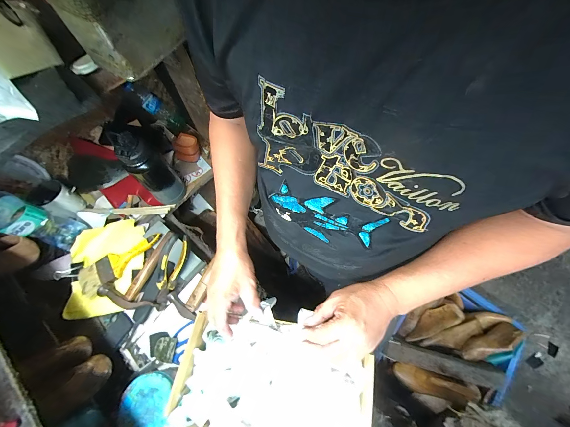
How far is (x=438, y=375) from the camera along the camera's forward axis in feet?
2.568

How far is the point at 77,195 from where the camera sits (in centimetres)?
69.5

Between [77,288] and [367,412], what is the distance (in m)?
0.682

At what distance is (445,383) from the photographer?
2.511ft

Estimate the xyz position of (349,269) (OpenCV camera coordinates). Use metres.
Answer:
(0.093, 0.080, 0.345)

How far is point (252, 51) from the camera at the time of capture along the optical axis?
0.224m

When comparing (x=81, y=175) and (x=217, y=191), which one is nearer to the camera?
(x=217, y=191)

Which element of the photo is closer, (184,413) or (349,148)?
(349,148)

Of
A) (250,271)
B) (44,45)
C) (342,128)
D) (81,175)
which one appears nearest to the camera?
(342,128)

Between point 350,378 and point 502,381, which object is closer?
point 350,378

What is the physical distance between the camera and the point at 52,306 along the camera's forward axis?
1.799 ft

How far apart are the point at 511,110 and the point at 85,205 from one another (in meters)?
0.937

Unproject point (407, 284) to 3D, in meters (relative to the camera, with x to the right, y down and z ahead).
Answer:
(0.172, 0.100, 0.339)

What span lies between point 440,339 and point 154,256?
95.7cm

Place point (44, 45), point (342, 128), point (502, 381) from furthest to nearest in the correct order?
point (502, 381) → point (44, 45) → point (342, 128)

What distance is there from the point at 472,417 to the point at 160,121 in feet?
3.715

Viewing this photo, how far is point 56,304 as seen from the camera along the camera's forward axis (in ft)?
1.824

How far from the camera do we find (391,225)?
0.887 ft

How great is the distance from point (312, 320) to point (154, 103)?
0.775 m

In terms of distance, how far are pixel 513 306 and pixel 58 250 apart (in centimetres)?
177.7

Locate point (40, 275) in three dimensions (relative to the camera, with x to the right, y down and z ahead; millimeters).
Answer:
(-609, 154, 602)

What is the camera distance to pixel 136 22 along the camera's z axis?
367mm

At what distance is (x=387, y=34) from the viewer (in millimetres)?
159
